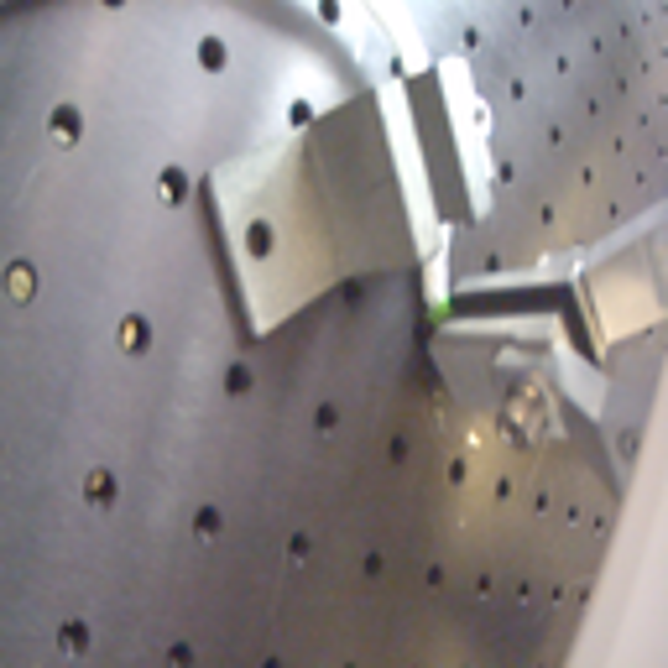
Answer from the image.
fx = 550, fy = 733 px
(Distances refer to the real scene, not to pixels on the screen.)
The spot at 336,70 and the spot at 106,529 sit about 10 cm from each other.
The distance from the camera to the spot at 247,561 is 12 cm.
How much farther the spot at 394,414 is than the spot at 106,529 from the camera: 4 cm.
Of the spot at 44,425 and the spot at 336,70, the one nearer the lens is the spot at 44,425.
